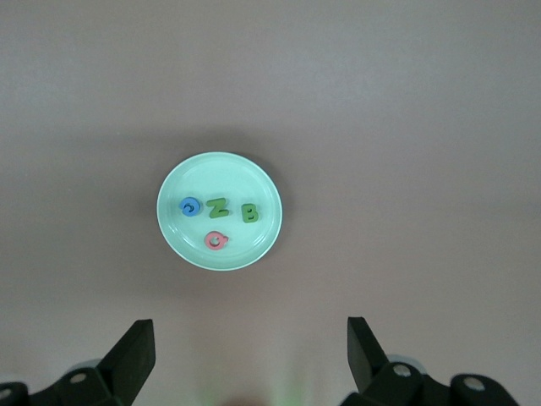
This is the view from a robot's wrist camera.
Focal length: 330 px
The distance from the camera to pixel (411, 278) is 57.9 cm.
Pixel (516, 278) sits 57.9 cm from the camera.
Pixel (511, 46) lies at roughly 46.9 cm from the camera.
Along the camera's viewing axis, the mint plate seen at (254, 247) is 55.1 cm out.
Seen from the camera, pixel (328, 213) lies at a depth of 54.4 cm.
